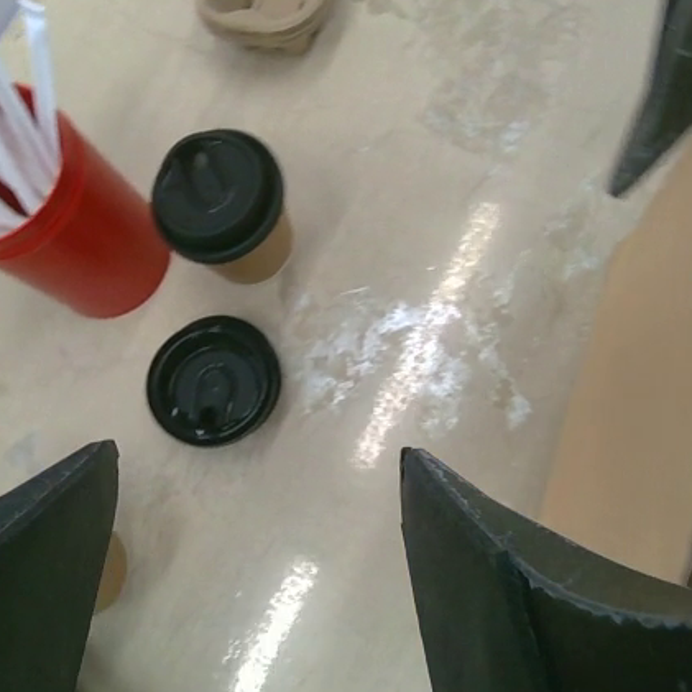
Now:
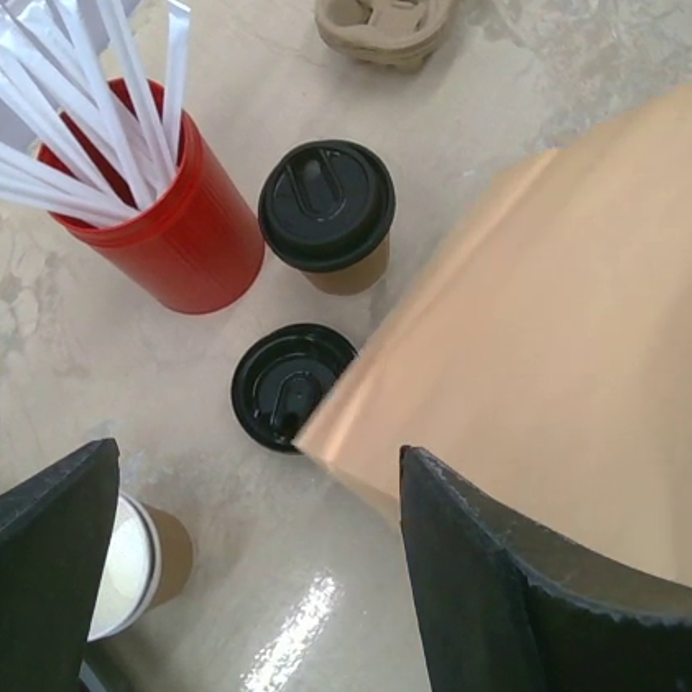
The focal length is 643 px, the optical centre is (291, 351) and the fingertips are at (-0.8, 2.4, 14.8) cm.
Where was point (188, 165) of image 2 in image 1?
[68, 168]
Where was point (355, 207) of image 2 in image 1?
[244, 195]
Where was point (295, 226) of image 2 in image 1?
[187, 219]
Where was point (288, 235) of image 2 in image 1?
[181, 230]
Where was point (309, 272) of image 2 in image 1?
[210, 263]
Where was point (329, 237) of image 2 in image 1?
[222, 227]
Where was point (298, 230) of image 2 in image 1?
[190, 224]
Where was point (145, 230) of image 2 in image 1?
[33, 239]
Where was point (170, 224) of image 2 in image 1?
[58, 229]
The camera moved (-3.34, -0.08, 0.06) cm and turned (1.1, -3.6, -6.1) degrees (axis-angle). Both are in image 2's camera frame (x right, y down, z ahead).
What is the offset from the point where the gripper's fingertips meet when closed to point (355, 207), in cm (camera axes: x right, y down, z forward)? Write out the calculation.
In image 1: (244, 195)
Lens distortion: small
Without the rotation = (244, 195) rotated by (-1.1, 3.6, 6.1) degrees = (301, 206)
Parallax in x = 301 - 355 = -54 px
Pixels from centre = 301 - 291 = 10 px
Depth = (focal length × move right - pixels from centre × move ahead) / parallax = (643 × (-3.34) - 10 × 0.06) / (-54) = (-2147.62 - 0.6) / (-54) = -2148.22 / (-54) = 39.8 cm
Right of the camera = (x - centre x) × depth / focal length = (355 - 291) × 39.8 / 643 = 4.0 cm
Down from the camera = (y - centre y) × depth / focal length = (207 - 351) × 39.8 / 643 = -8.9 cm
From the fingertips = (right, down, depth) - fingertips = (4.0, -8.9, 39.8) - (-0.8, 2.4, 14.8) = (4.8, -11.3, 25.0) cm
Would closing now pinch that exact spot? no
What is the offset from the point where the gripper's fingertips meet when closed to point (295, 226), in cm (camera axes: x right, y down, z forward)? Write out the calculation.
In image 1: (187, 219)
Lens distortion: small
Without the rotation = (187, 219) rotated by (-1.1, 3.6, 6.1) degrees = (242, 225)
Parallax in x = 242 - 295 = -53 px
Pixels from centre = 242 - 291 = -49 px
Depth = (focal length × move right - pixels from centre × move ahead) / parallax = (643 × (-3.34) - (-49) × 0.06) / (-53) = (-2147.62 - (-2.94)) / (-53) = -2144.68 / (-53) = 40.5 cm
Right of the camera = (x - centre x) × depth / focal length = (295 - 291) × 40.5 / 643 = 0.3 cm
Down from the camera = (y - centre y) × depth / focal length = (226 - 351) × 40.5 / 643 = -7.9 cm
From the fingertips = (right, down, depth) - fingertips = (0.3, -7.9, 40.5) - (-0.8, 2.4, 14.8) = (1.1, -10.3, 25.7) cm
Would closing now pinch that exact spot? no
